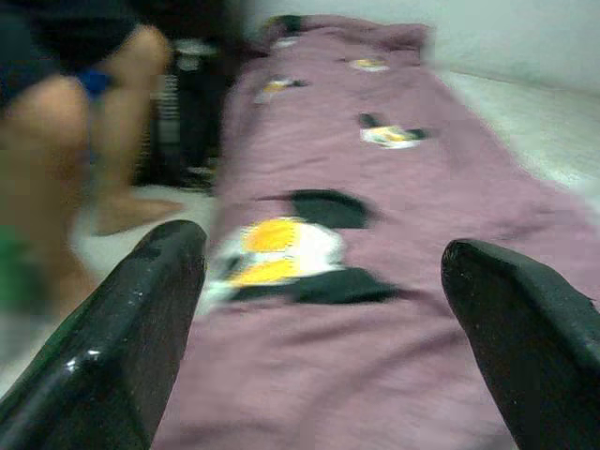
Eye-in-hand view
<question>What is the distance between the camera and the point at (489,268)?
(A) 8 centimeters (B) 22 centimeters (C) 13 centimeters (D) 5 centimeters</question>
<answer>A</answer>
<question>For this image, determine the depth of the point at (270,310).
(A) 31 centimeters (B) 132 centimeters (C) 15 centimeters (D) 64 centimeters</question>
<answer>A</answer>
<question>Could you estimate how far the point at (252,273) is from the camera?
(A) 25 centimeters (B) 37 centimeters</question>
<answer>B</answer>
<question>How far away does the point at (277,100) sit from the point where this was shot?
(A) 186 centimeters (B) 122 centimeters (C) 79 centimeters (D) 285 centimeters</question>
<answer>C</answer>
